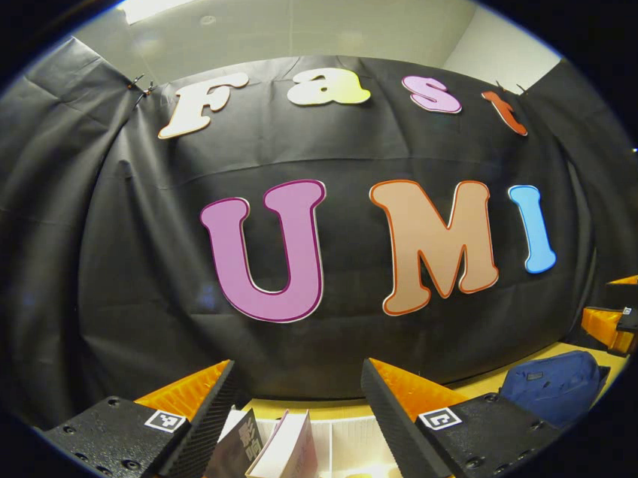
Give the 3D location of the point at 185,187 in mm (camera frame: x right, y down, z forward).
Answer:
(-328, -152, 522)

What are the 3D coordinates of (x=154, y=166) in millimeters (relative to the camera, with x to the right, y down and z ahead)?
(-438, -235, 517)

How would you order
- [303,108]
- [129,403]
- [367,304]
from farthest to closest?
[303,108] > [367,304] > [129,403]

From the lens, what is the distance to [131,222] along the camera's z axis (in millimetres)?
459

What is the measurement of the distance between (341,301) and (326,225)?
17.9 centimetres

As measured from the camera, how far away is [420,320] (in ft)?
1.558

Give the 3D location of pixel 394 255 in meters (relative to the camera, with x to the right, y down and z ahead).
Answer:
(0.156, 0.038, 0.477)

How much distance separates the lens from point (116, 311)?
1.317 feet

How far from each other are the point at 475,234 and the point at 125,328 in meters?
0.889

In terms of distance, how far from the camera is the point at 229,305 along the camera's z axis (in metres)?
0.504

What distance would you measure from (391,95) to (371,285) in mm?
597

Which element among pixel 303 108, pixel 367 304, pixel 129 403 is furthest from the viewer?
pixel 303 108

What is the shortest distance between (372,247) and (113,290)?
0.613 metres

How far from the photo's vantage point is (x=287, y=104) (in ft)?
1.846

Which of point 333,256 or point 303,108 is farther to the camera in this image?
point 303,108

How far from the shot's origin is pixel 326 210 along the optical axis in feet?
1.624

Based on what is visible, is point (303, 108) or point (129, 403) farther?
point (303, 108)

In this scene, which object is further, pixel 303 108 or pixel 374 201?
pixel 303 108

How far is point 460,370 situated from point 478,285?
0.861 ft

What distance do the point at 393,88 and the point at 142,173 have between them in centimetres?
75.8

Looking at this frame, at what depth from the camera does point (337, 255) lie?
1.598ft

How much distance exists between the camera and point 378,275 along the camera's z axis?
1.583 feet

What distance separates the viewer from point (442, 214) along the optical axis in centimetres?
49.3
